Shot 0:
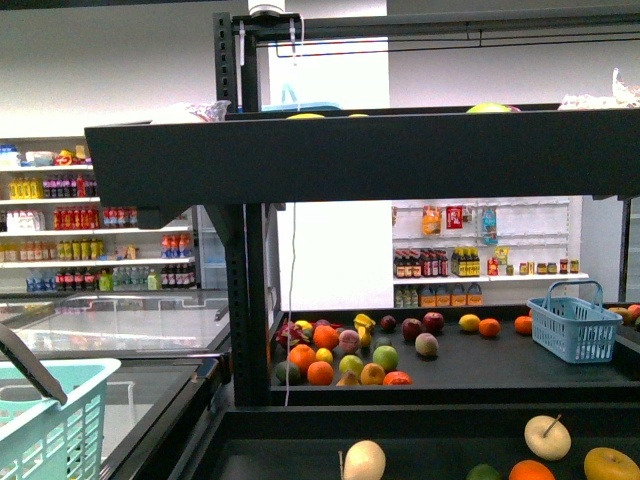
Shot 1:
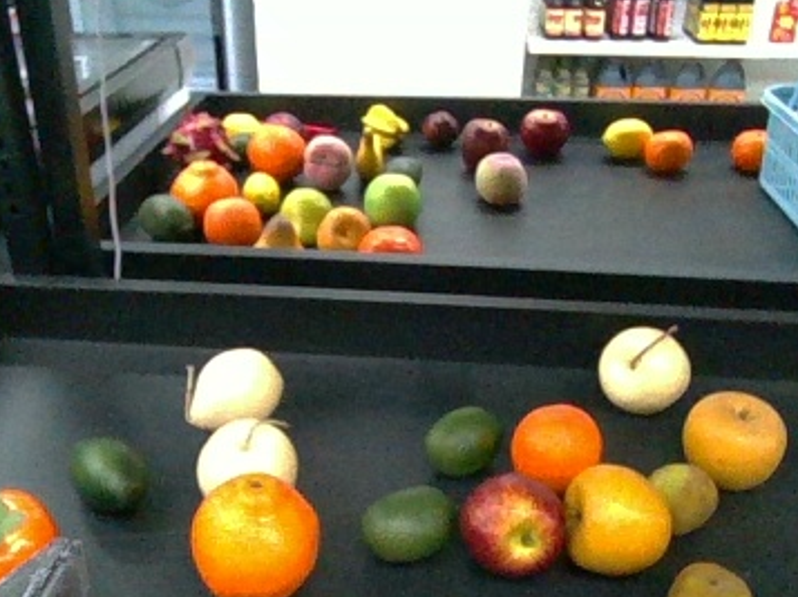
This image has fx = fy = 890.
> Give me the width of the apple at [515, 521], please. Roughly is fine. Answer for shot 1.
Roughly 8 centimetres.
